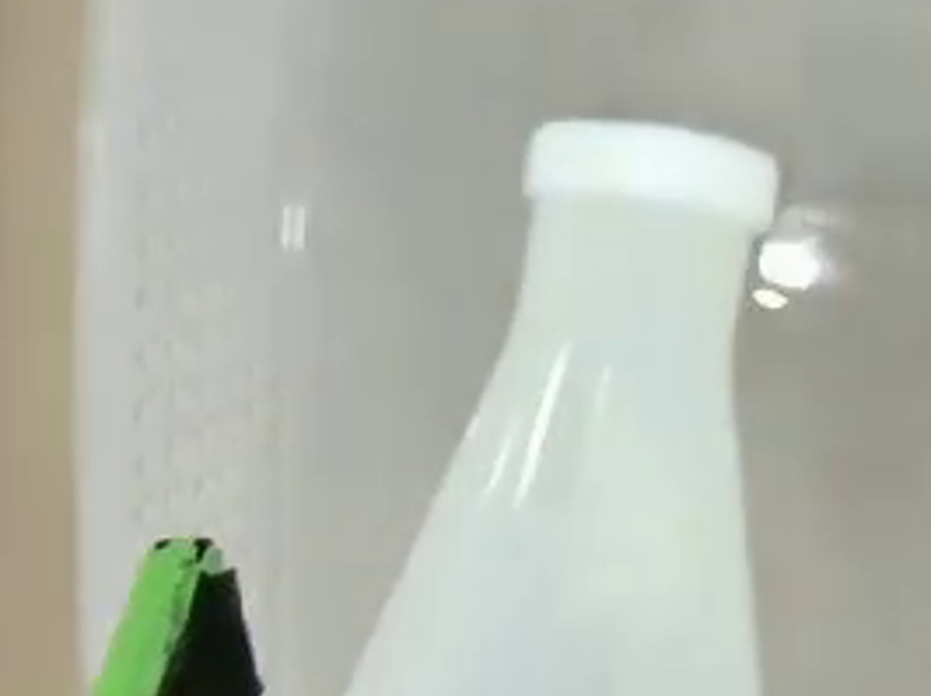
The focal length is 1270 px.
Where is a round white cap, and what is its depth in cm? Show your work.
Location: (614, 159)
Edges: (531, 151), (773, 186)
Apparent size = √((773 - 531)² + (186 - 151)²) = 245 px
Actual size ≈ 4.9 cm
Distance from the camera = focal length × actual size / apparent size = 1270 × 4.9 / 245 = 25.4 cm
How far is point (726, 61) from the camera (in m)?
0.291
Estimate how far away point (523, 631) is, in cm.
23.5
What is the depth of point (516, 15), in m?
0.300
